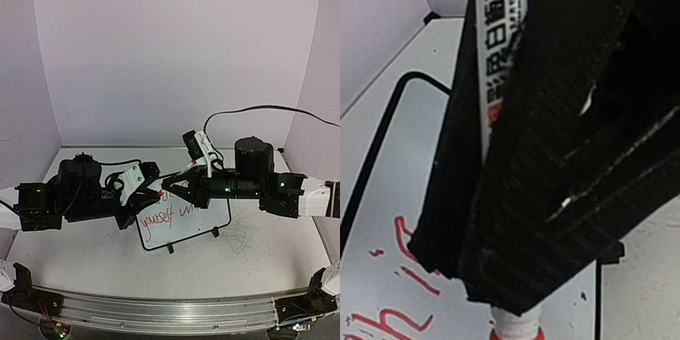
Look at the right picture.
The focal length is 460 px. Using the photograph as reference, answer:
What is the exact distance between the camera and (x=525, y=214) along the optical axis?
6.6 centimetres

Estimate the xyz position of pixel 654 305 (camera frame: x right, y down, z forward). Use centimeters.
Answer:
(12.0, 11.3, 36.2)

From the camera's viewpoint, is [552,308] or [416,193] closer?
[416,193]

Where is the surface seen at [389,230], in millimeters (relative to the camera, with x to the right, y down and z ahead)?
(-67, 34, 252)

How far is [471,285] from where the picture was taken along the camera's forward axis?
66mm

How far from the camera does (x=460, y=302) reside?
0.26 metres

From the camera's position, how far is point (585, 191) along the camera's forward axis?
76 millimetres

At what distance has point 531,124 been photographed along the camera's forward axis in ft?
0.20

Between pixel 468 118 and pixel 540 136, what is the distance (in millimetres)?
19

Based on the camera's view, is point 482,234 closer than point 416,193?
Yes

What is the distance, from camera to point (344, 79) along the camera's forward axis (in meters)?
0.74

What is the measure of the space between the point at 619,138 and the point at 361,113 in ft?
2.20

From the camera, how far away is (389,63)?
0.80m

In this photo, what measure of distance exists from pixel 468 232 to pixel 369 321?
0.18 meters

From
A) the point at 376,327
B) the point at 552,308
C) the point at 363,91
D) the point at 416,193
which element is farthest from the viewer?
the point at 363,91

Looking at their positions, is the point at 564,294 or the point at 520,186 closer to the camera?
the point at 520,186

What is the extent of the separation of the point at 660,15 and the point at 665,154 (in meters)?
0.02

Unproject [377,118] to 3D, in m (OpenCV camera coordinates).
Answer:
(-0.198, -0.076, 0.670)

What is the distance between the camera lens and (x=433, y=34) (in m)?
0.80

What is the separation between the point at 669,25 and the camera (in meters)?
0.07

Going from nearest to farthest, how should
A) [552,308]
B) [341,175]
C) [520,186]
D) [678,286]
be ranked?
[520,186] < [552,308] < [678,286] < [341,175]
